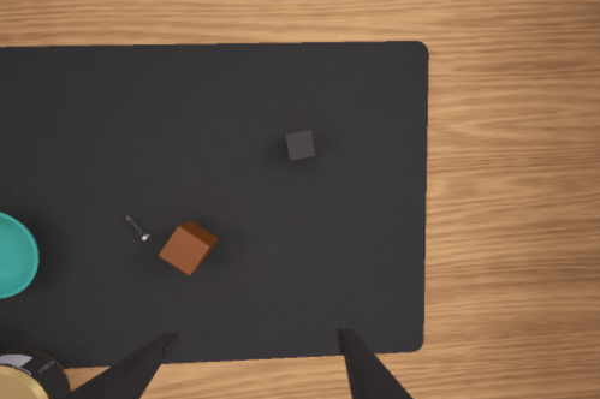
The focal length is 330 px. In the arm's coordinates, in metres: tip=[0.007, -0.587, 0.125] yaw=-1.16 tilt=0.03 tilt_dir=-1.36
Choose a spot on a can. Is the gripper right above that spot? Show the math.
Can: at (9, 389)
Where the gripper would land: (276, 252)
Offset right in the picture ~ -0.231 m
Offset up in the picture ~ -0.105 m
Picture right, in the arm's axes = (cos(yaw), sin(yaw)) = (cos(-1.16), sin(-1.16)) = (0.399, -0.917)
Picture up, in the arm's axes = (-sin(yaw), cos(yaw)) = (0.917, 0.399)
Move = offset right * picture right + offset up * picture up = -0.231 * (0.399, -0.917) + (-0.105) * (0.917, 0.399) = (-0.188, 0.170) m
New position = tip + move = (0.007, -0.587) + (-0.188, 0.170) = (-0.181, -0.417) m
Distance to move = sqrt((-0.188)**2 + 0.170**2) = 0.253 m
Lined up (within 0.02 m)? 0.253 >= 0.02, so no
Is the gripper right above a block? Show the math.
Block: at (188, 246)
Where the gripper would land: (276, 252)
Offset right in the picture ~ -0.072 m
Offset up in the picture ~ 0.015 m
Picture right, in the arm's axes = (cos(yaw), sin(yaw)) = (cos(-1.16), sin(-1.16)) = (0.399, -0.917)
Picture up, in the arm's axes = (-sin(yaw), cos(yaw)) = (0.917, 0.399)
Move = offset right * picture right + offset up * picture up = -0.072 * (0.399, -0.917) + 0.015 * (0.917, 0.399) = (-0.015, 0.072) m
New position = tip + move = (0.007, -0.587) + (-0.015, 0.072) = (-0.008, -0.515) m
Distance to move = sqrt((-0.015)**2 + 0.072**2) = 0.074 m
Lined up (within 0.02 m)? 0.074 >= 0.02, so no
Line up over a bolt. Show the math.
Bolt: at (137, 228)
Where the gripper would land: (276, 252)
Offset right in the picture ~ -0.126 m
Offset up in the picture ~ 0.027 m
Picture right, in the arm's axes = (cos(yaw), sin(yaw)) = (cos(-1.16), sin(-1.16)) = (0.399, -0.917)
Picture up, in the arm's axes = (-sin(yaw), cos(yaw)) = (0.917, 0.399)
Move = offset right * picture right + offset up * picture up = -0.126 * (0.399, -0.917) + 0.027 * (0.917, 0.399) = (-0.026, 0.126) m
New position = tip + move = (0.007, -0.587) + (-0.026, 0.126) = (-0.019, -0.461) m
Distance to move = sqrt((-0.026)**2 + 0.126**2) = 0.129 m
Already lined up (within 0.02 m)? 0.129 >= 0.02, so no
